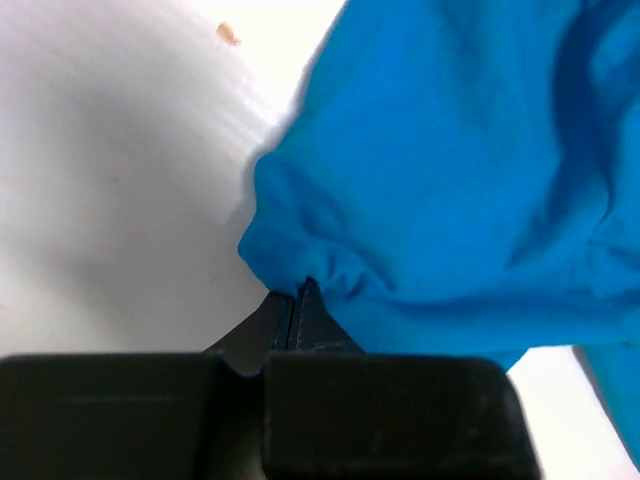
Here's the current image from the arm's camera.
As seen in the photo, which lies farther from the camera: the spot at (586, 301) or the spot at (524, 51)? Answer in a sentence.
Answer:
My answer is the spot at (586, 301).
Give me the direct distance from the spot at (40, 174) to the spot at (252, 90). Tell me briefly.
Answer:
roughly 67 mm
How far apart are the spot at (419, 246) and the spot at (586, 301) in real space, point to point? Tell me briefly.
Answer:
Roughly 91 mm in a straight line.
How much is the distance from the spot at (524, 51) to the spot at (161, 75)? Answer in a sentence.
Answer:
They're about 111 mm apart.
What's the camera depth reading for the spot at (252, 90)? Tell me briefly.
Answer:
About 115 mm.
